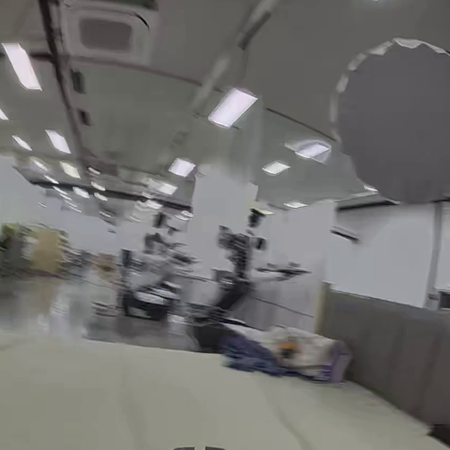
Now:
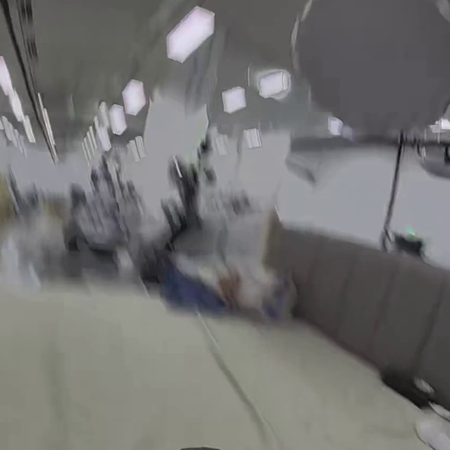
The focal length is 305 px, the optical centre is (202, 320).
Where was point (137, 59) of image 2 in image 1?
[184, 131]
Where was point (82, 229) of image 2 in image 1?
[133, 289]
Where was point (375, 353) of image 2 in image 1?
[425, 411]
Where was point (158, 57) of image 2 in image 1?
[203, 127]
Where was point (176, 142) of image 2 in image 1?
[224, 210]
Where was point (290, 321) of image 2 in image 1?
[344, 383]
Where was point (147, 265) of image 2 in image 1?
[201, 325]
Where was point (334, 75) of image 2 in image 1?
[374, 144]
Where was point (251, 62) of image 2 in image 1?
[291, 132]
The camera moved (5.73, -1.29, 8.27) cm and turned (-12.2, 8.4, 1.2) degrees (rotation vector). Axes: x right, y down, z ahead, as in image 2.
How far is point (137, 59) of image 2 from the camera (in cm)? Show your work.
Match in image 1: (184, 131)
Lens distortion: too large to triangulate
Estimated depth ≈ 507.2 cm
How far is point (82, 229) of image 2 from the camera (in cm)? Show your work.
Match in image 1: (133, 289)
Lens distortion: too large to triangulate
Estimated depth ≈ 398.7 cm
